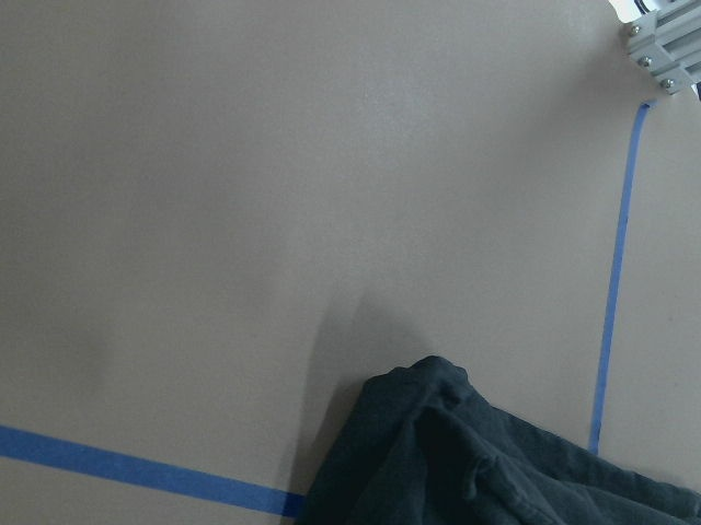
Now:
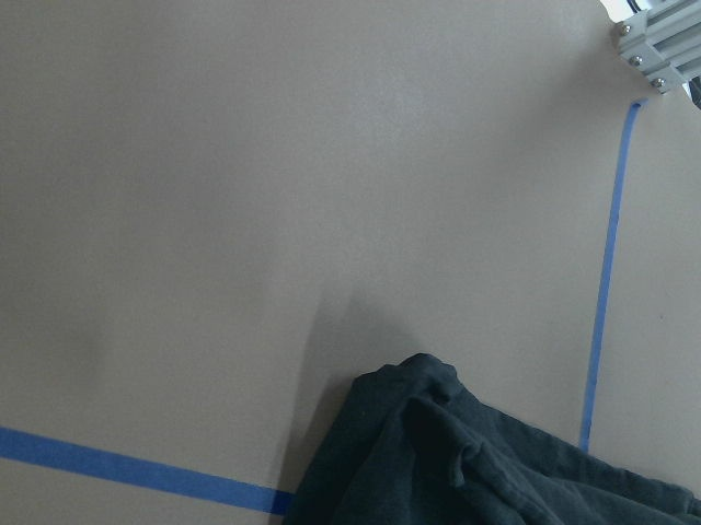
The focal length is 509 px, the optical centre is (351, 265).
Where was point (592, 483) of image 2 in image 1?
[601, 486]
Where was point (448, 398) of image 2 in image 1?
[458, 401]
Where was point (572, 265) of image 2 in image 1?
[581, 266]
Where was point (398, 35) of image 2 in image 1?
[407, 36]
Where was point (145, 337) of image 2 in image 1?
[156, 339]
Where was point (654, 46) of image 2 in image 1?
[663, 47]
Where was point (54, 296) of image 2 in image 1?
[66, 298]
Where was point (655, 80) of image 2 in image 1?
[664, 81]
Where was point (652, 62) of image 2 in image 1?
[661, 63]
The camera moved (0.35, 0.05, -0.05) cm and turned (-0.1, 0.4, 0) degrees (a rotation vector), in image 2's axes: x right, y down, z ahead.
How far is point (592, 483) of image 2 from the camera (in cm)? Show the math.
In image 1: (601, 486)
Lens distortion: small
With the camera's turn undone = (601, 486) rotated by (0.1, -0.4, 0) degrees = (596, 484)
Parallax in x = 596 - 592 = 4 px, too small to triangulate
Estimated depth ≈ 32.4 cm
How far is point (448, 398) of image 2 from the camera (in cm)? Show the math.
In image 1: (458, 401)
Lens distortion: small
With the camera's turn undone = (458, 401) rotated by (0.1, -0.4, 0) degrees = (454, 400)
Parallax in x = 454 - 448 = 6 px, too small to triangulate
Estimated depth ≈ 25.9 cm
